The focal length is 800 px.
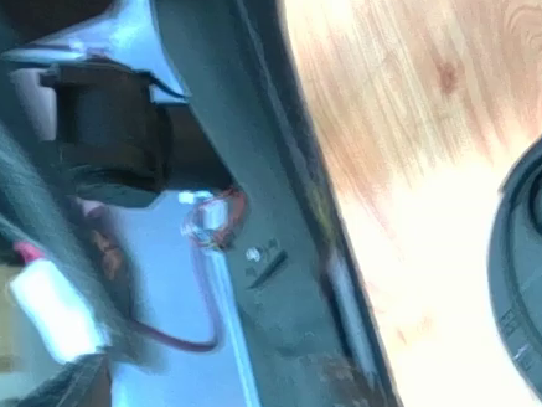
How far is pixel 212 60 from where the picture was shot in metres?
0.134

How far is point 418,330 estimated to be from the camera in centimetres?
41.3

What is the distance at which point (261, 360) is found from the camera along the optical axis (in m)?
0.562

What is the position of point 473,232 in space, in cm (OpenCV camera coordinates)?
(9.3, 1.4, 37.7)

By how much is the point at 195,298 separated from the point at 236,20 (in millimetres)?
565

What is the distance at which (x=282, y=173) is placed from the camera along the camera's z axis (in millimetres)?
134

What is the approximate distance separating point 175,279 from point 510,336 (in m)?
0.534

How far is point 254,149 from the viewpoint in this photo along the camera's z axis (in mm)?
136

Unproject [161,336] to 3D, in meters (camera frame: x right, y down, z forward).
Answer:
(-0.105, 0.128, 0.756)

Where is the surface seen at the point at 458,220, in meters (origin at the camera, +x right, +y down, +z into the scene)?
(0.088, 0.009, 0.386)

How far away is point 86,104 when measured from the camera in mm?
499

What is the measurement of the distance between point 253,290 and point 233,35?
0.456 metres

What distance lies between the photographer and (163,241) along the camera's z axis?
0.750m

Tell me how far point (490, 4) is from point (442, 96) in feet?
0.159

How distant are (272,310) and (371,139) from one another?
0.506ft

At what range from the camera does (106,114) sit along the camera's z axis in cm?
50.2

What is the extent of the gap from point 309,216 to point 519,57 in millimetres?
243

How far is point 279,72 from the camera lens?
0.425 feet
